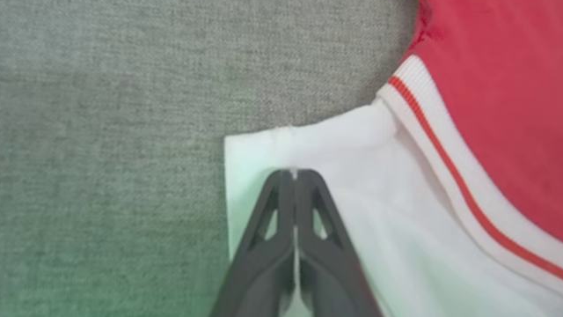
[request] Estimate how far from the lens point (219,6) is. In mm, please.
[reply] It's 125 mm away.
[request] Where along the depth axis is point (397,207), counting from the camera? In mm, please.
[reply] The depth is 117 mm.
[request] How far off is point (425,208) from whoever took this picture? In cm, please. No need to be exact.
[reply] It's about 12 cm away.
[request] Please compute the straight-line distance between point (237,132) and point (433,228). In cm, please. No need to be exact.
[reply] My estimate is 6 cm.
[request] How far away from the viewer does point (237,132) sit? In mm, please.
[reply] About 118 mm.
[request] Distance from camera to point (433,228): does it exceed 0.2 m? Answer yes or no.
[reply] No.
